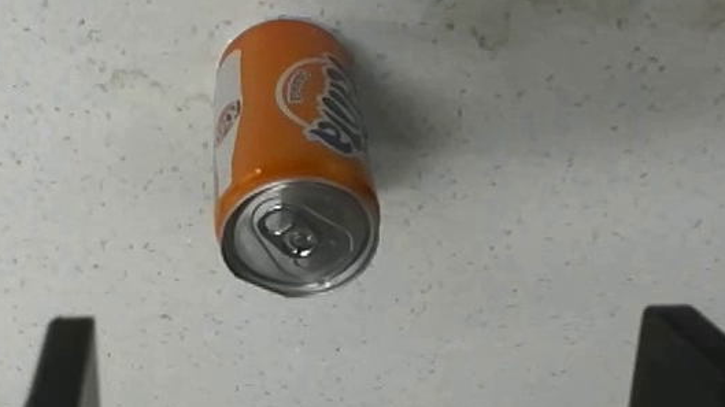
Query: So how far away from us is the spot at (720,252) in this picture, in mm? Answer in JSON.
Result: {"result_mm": 497}
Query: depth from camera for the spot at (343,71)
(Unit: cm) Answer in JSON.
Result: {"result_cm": 37.9}
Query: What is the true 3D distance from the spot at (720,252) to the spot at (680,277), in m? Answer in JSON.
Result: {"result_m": 0.020}
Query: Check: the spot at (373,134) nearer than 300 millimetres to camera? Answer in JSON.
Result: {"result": false}
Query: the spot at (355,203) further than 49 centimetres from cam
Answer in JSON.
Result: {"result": false}
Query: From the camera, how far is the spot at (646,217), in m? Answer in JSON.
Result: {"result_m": 0.479}
